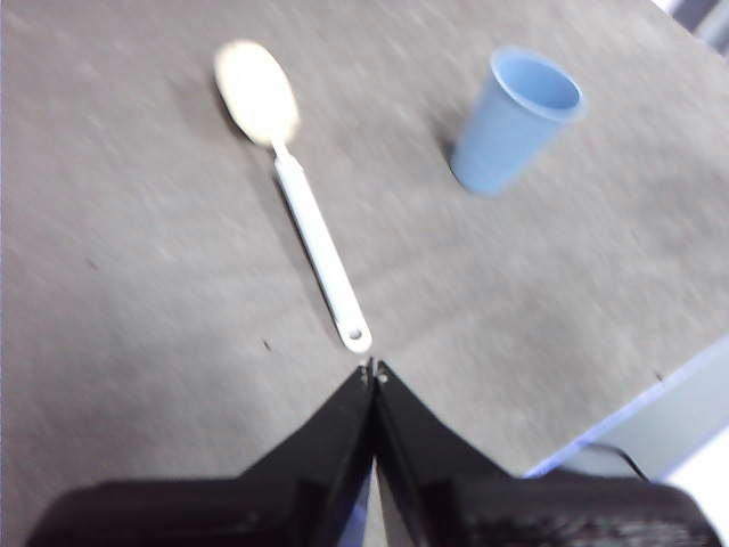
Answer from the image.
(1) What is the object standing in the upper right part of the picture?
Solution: A blue cup
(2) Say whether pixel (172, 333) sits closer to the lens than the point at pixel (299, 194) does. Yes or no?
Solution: Yes
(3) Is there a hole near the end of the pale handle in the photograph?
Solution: Yes, there is a hole near the end of the handle.
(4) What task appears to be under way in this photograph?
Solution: The gripper appears to be approaching a long-handled utensil, possibly to pick it up.
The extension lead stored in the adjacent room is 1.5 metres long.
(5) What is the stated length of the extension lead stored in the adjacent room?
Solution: 1.5 metres
